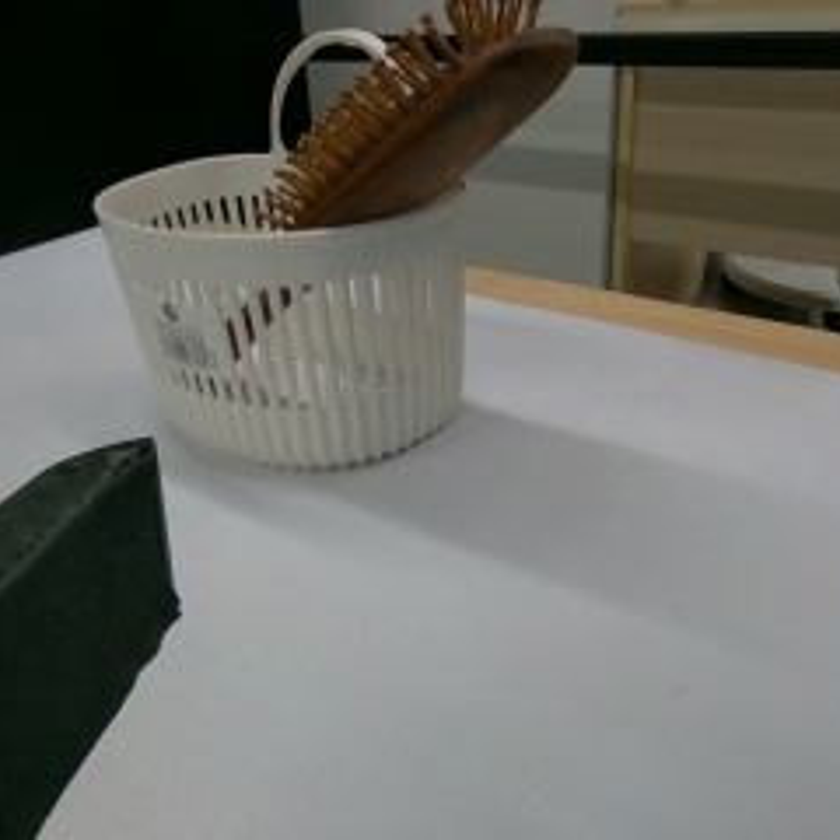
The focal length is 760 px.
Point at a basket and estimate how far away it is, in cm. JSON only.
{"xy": [299, 327], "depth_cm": 27.6}
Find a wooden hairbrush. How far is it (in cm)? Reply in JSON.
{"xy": [442, 96], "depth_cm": 22.0}
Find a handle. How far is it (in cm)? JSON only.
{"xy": [341, 36], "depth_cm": 32.0}
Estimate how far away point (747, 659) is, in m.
0.215
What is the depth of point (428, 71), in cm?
22.8
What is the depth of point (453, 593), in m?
0.244
